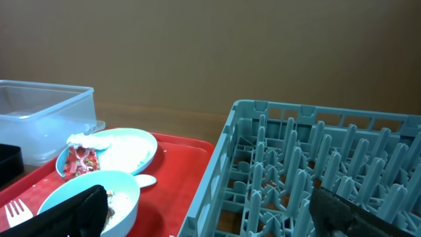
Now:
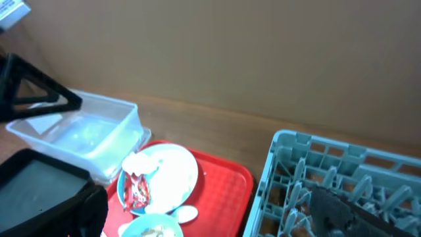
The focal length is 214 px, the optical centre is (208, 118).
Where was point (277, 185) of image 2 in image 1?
[242, 152]
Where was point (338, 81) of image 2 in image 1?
[284, 69]
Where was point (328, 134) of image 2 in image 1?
hidden
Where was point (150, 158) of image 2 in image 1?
[102, 138]
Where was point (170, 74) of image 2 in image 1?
[131, 75]
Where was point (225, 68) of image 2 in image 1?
[186, 64]
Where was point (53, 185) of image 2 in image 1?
out of view
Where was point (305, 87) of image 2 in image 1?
[258, 77]
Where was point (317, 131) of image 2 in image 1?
hidden
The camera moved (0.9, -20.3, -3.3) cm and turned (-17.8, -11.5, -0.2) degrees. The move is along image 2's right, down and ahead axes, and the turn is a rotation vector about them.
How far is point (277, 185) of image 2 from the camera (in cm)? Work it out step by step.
In image 1: (242, 152)
Lens distortion: small
Corrected for the turn = (242, 152) rotated by (17.8, 11.5, 0.2) degrees = (288, 85)
Parallax in y = 85 - 185 = -100 px
Pixels from centre = 85 - 118 = -33 px
Depth = (focal length * move down - pixels from centre * move ahead) / parallax = (214 * (-20.3) - (-33) * (-3.3)) / (-100) = (-4344.2 - 108.9) / (-100) = -4453.1 / (-100) = 44.5 cm
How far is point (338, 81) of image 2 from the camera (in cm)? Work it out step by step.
In image 1: (284, 69)
Lens distortion: small
Corrected for the turn = (284, 69) rotated by (17.8, 11.5, 0.2) degrees = (353, -19)
Parallax in y = -19 - 81 = -100 px
Pixels from centre = -19 - 118 = -137 px
Depth = (focal length * move down - pixels from centre * move ahead) / parallax = (214 * (-20.3) - (-137) * (-3.3)) / (-100) = (-4344.2 - 452.1) / (-100) = -4796.3 / (-100) = 48.0 cm
